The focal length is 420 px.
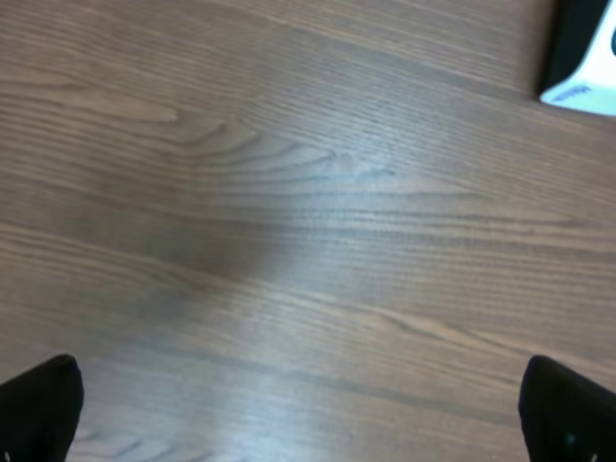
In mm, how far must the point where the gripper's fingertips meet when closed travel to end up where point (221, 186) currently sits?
270

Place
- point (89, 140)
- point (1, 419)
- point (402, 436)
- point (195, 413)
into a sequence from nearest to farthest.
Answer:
1. point (1, 419)
2. point (89, 140)
3. point (195, 413)
4. point (402, 436)

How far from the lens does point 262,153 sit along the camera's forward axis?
0.348 metres

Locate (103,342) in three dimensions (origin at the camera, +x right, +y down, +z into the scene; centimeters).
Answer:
(-17.4, 9.4, 34.6)

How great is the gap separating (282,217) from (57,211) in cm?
18.4

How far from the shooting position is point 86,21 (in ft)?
1.044

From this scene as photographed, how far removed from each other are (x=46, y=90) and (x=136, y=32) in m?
0.084

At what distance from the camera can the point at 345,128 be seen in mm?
356

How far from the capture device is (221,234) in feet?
1.149

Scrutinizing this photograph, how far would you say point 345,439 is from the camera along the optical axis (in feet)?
1.268

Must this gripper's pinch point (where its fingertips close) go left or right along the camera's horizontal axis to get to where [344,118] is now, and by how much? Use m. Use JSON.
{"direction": "right", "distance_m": 0.035}

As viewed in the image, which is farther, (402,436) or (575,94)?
(402,436)

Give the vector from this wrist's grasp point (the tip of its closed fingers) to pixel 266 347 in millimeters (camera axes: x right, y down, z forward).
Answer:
(-33, 68, 271)

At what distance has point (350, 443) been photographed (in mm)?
388

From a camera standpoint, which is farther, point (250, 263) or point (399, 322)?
point (399, 322)

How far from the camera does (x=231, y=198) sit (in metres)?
0.348

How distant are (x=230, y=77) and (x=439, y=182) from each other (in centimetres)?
20.1

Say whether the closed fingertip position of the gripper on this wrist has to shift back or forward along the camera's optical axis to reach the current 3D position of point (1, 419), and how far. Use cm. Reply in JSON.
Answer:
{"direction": "back", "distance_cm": 3.0}

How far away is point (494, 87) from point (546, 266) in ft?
0.563

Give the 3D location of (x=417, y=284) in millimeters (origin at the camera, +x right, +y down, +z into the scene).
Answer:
(99, 48, 380)

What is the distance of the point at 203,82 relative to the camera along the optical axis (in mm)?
336

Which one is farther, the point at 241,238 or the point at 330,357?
the point at 330,357

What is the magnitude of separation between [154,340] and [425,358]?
244mm

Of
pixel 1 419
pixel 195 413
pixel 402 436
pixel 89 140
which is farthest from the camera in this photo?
pixel 402 436

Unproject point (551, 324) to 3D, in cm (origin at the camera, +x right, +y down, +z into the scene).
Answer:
(23.2, 8.9, 40.3)

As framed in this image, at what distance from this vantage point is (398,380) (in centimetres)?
38.7

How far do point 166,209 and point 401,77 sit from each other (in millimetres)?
228
